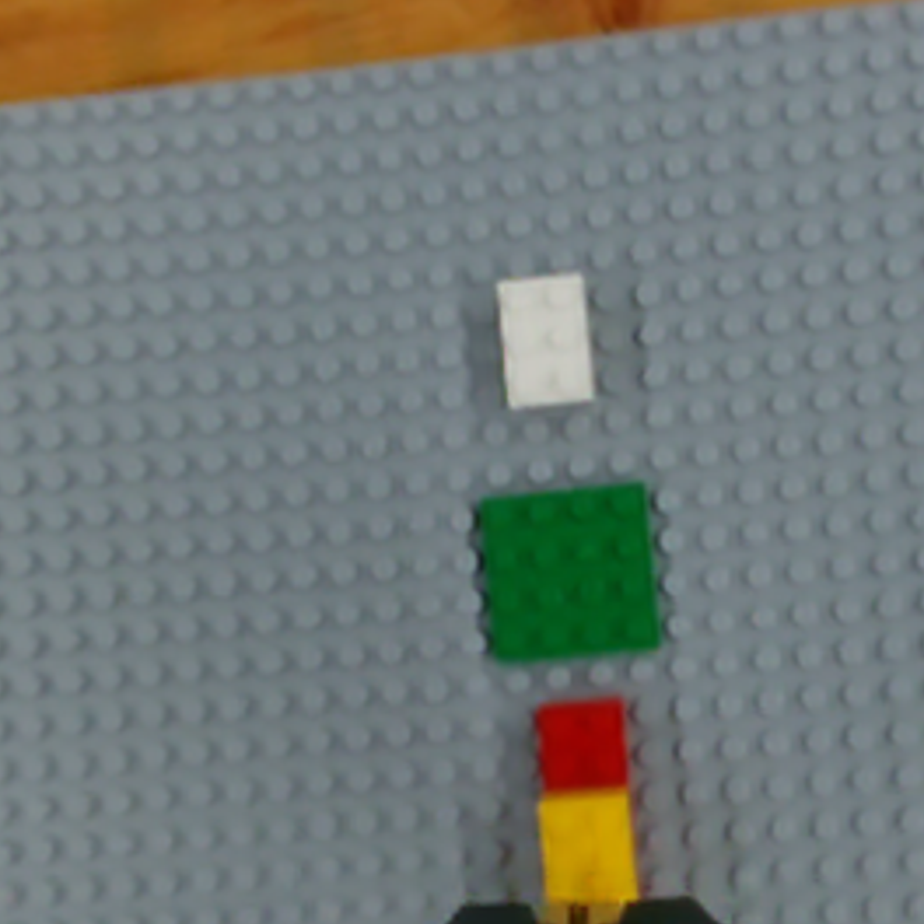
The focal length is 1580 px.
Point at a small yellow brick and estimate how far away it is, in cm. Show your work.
Pixel: (582, 817)
Edges: (545, 852), (632, 843)
Apparent size = sqrt((632 - 545)^2 + (852 - 843)^2) = 87 px
Actual size: about 1.6 cm
Distance = focal length * actual size / apparent size = 1580 * 1.6 / 87 = 29.1 cm
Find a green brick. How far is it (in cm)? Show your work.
Pixel: (565, 537)
Edges: (486, 580), (654, 565)
Apparent size = sqrt((654 - 486)^2 + (580 - 565)^2) = 169 px
Actual size: about 3.2 cm
Distance = focal length * actual size / apparent size = 1580 * 3.2 / 169 = 29.9 cm
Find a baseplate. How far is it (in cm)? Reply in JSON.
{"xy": [29, 715], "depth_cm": 30.6}
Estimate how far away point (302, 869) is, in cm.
30.2
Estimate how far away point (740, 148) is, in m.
0.303
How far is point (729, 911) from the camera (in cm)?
29.5
